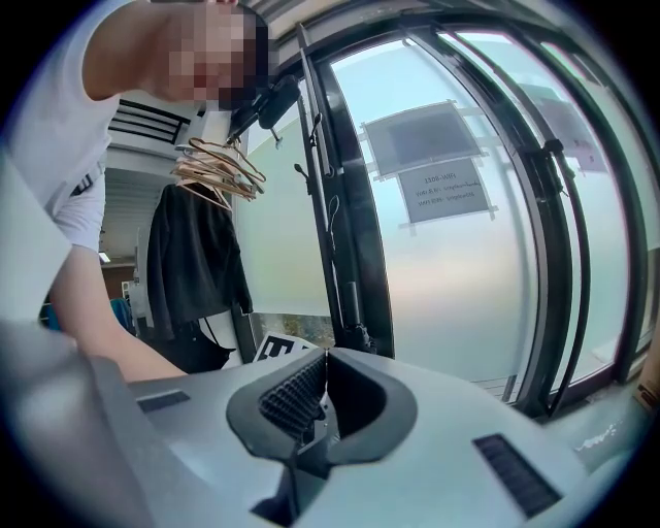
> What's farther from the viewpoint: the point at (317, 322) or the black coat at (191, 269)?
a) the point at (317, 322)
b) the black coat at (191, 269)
a) the point at (317, 322)
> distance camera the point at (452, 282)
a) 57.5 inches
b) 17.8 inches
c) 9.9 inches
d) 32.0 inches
b) 17.8 inches
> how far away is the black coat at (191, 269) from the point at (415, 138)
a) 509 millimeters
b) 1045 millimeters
b) 1045 millimeters
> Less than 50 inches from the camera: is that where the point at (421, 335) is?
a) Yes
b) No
a) Yes
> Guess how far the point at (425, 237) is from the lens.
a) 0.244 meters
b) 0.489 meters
b) 0.489 meters
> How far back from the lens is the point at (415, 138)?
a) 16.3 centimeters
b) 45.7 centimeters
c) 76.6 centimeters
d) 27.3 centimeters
b) 45.7 centimeters
